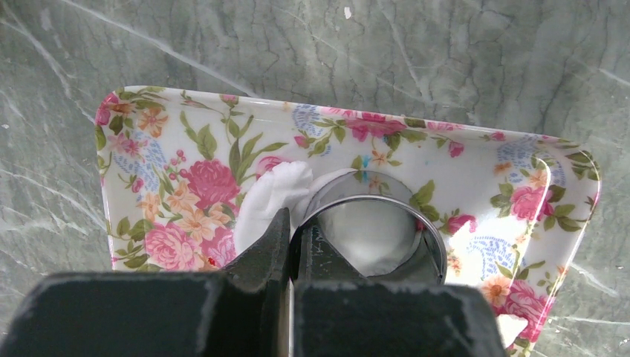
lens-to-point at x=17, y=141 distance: 16.7 cm
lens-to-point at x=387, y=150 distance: 14.5 cm
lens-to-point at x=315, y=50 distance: 13.5 cm
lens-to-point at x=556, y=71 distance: 12.7 cm
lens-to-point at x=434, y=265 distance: 14.2 cm
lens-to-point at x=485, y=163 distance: 14.2 cm
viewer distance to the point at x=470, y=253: 15.7 cm
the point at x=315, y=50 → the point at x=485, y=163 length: 9.0 cm
